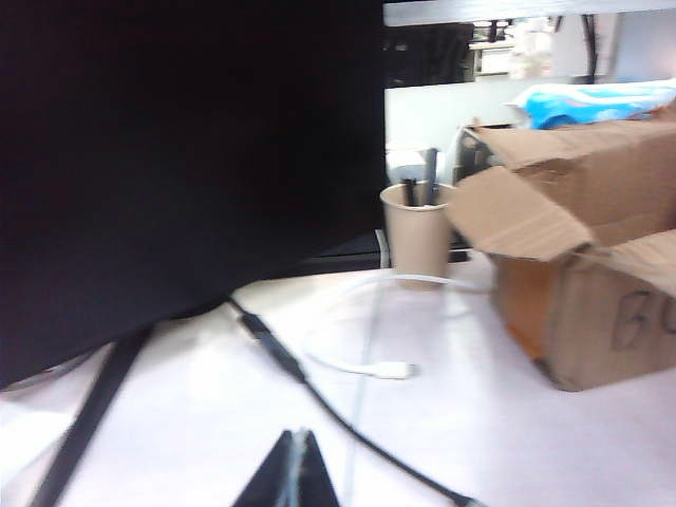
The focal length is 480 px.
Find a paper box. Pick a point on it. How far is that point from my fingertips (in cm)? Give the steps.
Where the fingertips would meet: pixel (300, 447), depth ≈ 9.5 cm
Paper box: pixel (574, 221), depth ≈ 27.9 cm
Ahead = object depth - fingertip depth = 27.9 - 9.5 = 18.4 cm
Right of the fingertips ≈ 14.1 cm
Down from the fingertips ≈ -5.7 cm
Distance = sqrt(ahead^2 + right^2 + down^2) = sqrt(18.4^2 + 14.1^2 + (-5.7)^2) = 23.9 cm
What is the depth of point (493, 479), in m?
0.28
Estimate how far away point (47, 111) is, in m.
0.28
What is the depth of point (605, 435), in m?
0.30
